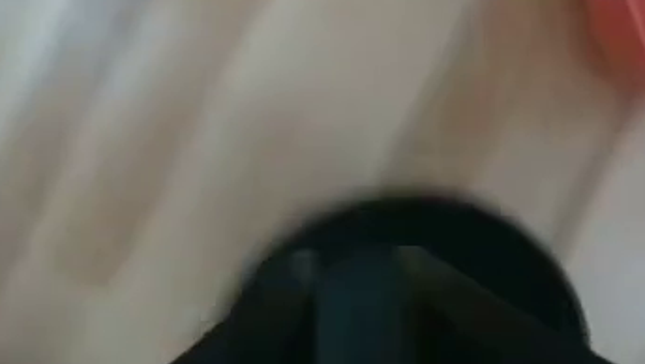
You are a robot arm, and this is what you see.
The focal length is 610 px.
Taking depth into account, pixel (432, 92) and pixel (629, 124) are 10.5 cm apart.
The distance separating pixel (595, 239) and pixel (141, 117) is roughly 23.5 cm.
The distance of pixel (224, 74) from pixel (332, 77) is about 5.1 cm.
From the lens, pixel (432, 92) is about 29.7 cm away.
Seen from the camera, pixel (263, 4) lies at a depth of 28.1 cm.
